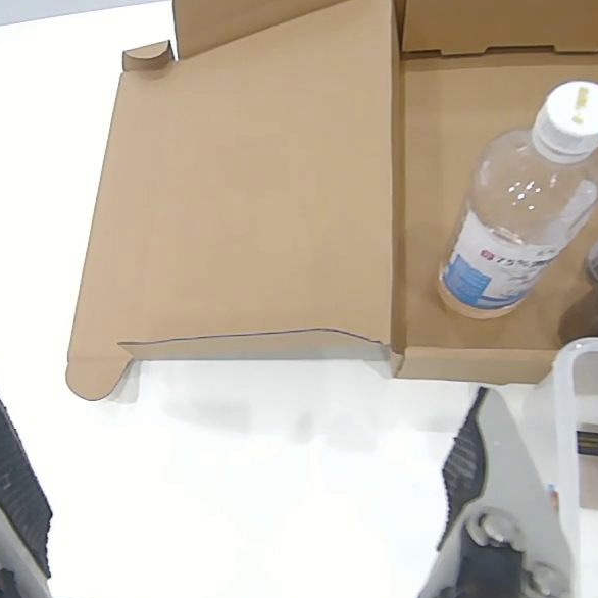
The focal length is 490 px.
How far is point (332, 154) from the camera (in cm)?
36.7
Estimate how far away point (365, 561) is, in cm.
34.8
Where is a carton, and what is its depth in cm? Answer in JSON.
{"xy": [288, 175], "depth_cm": 38.1}
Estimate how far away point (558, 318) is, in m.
0.36
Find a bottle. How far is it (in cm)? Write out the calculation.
Pixel: (538, 182)
Endpoints: (474, 177), (584, 221)
Apparent size = sqrt((584 - 474)^2 + (221 - 177)^2) = 118 px
Actual size ≈ 6.0 cm
Depth = focal length * actual size / apparent size = 490 * 6.0 / 118 = 24.9 cm
